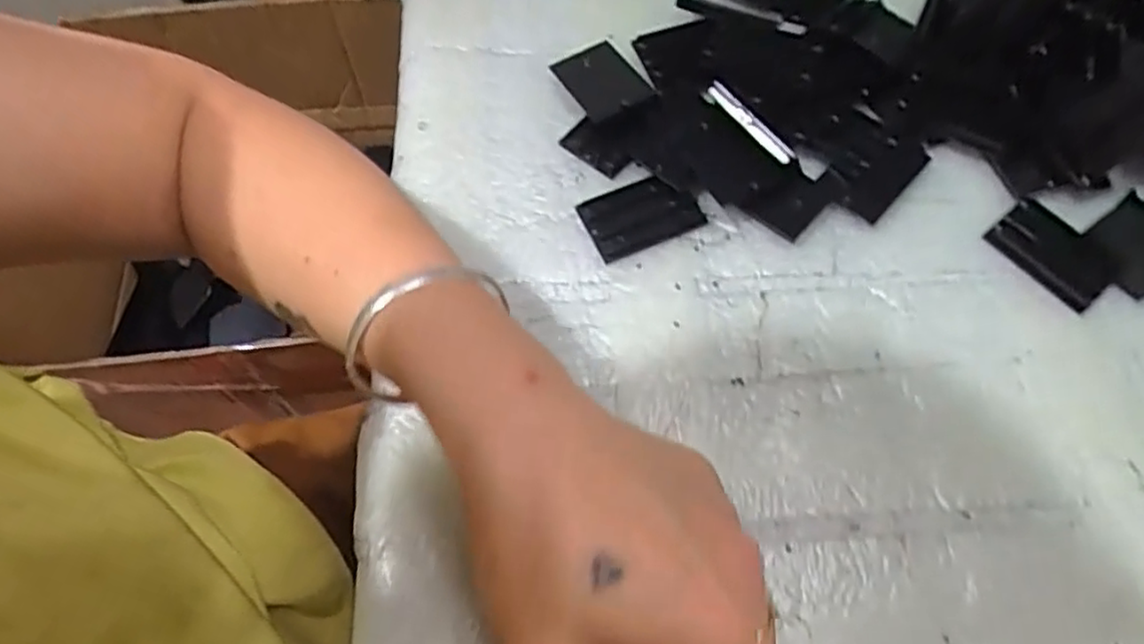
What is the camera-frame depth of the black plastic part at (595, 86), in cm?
35.7
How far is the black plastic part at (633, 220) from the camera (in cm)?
33.2
